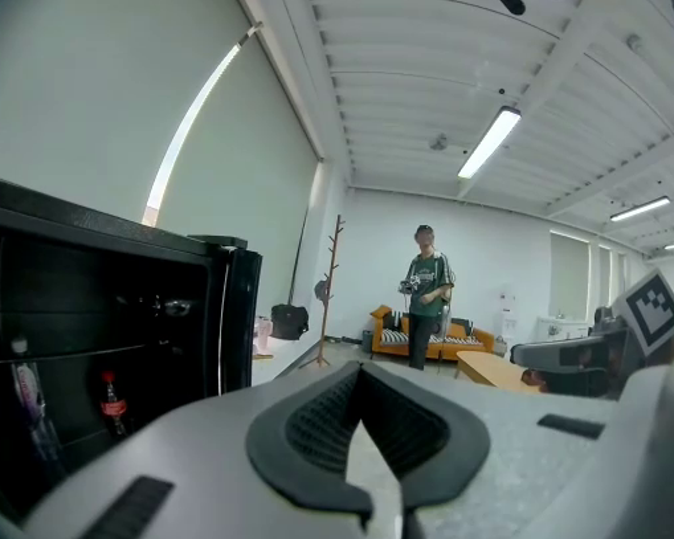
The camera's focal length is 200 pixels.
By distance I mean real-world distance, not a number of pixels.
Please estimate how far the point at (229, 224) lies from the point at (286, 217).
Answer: about 0.80 m
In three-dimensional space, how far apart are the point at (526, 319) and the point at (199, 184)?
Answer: about 4.67 m
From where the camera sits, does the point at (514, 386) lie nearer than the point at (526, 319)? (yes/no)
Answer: yes
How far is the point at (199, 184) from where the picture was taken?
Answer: about 0.93 m
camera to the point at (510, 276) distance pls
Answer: about 2.78 m
